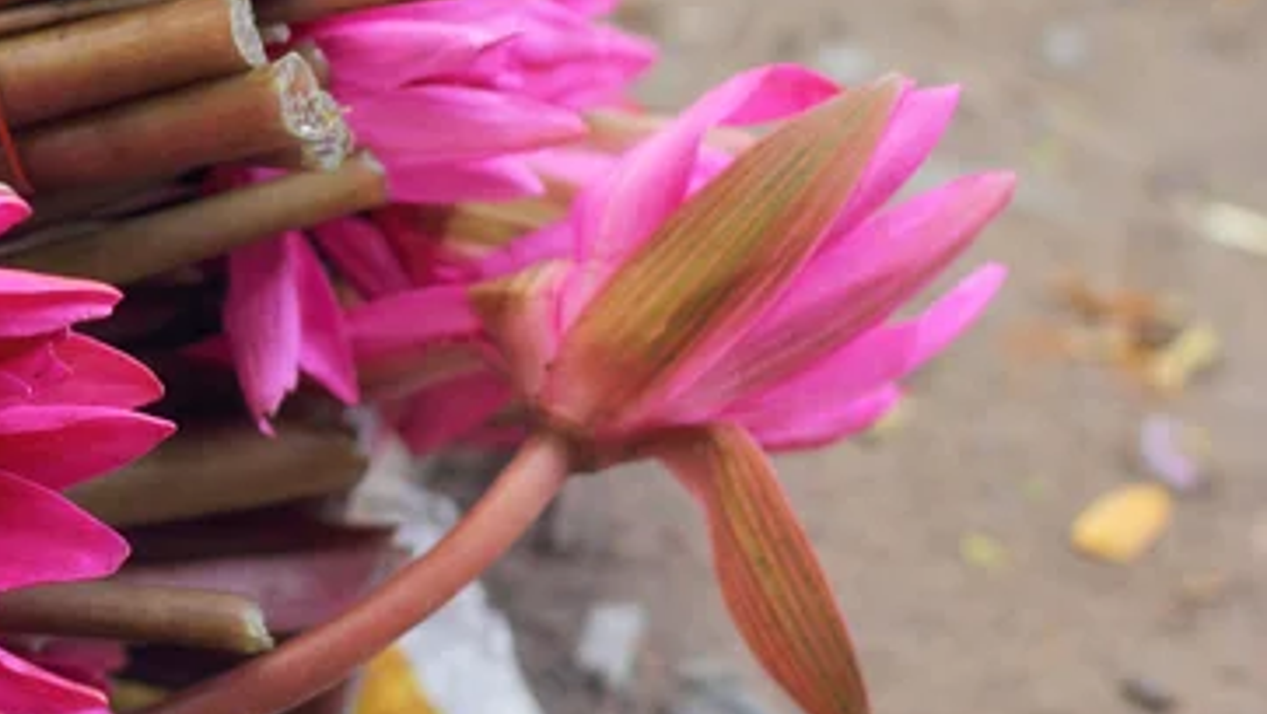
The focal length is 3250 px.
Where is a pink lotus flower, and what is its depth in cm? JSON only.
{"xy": [719, 330], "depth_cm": 43.4}
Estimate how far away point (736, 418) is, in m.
0.45
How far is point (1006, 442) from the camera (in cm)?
66.9
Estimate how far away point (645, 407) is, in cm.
44.3
